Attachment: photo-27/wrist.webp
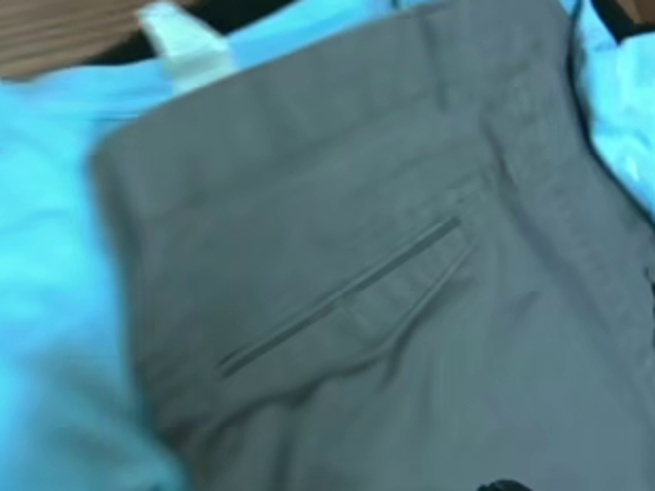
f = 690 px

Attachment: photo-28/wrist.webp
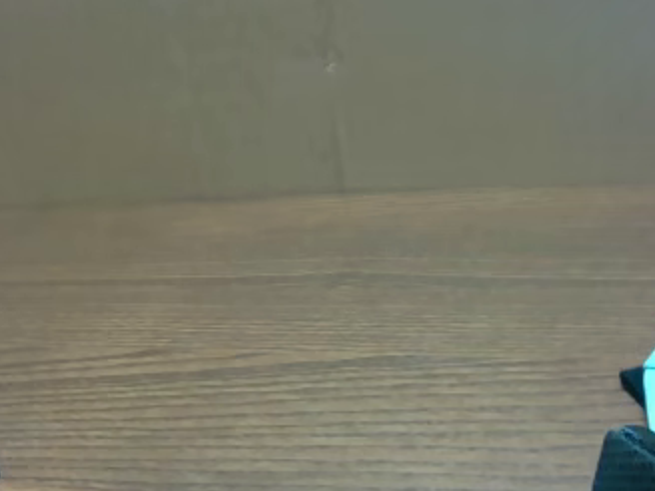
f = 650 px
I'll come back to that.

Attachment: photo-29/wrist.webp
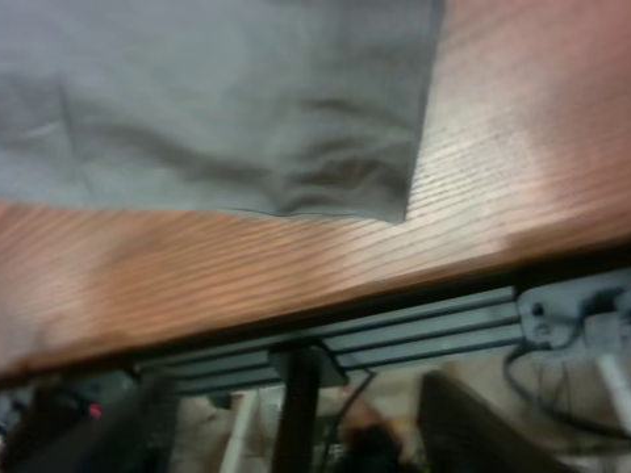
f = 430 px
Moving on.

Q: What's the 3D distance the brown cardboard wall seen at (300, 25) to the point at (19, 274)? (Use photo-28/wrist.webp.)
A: Somewhere around 33.6 cm.
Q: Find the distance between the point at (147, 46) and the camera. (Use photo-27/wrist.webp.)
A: Depth: 27.2 cm.
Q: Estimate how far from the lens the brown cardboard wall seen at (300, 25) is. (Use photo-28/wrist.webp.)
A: Approximately 56.7 cm.
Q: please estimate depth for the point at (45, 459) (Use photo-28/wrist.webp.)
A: It's 36.2 cm away.
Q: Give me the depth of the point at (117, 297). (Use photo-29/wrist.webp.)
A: The depth is 33.0 cm.
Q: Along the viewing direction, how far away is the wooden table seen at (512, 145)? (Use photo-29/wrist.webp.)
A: I'd say 21.7 cm.
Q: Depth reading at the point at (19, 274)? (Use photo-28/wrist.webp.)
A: Approximately 56.7 cm.
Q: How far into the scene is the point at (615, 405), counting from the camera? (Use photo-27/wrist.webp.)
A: Approximately 32.8 cm.
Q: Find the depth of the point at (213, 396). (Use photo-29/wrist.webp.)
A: Around 36.3 cm.
